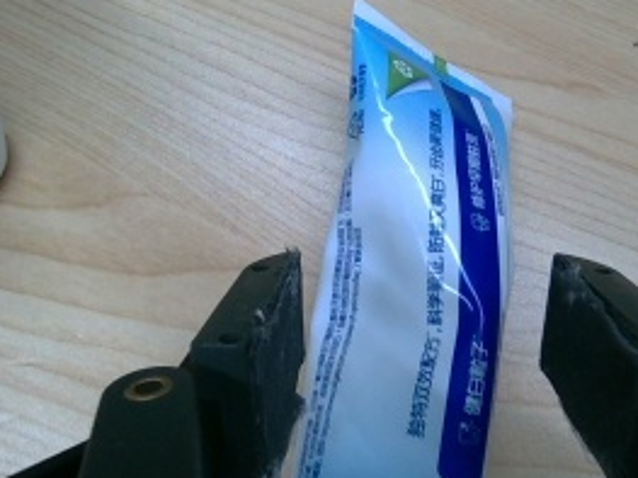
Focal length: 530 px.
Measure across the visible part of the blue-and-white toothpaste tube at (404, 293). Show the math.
Actual span: about 4.4 cm
Edge pixels: (321, 283), (503, 306)
Span in the image = sqrt((503 - 321)^2 + (306 - 283)^2) = 183 px
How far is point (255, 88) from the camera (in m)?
0.16
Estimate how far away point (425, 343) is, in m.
0.11
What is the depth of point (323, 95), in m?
0.16
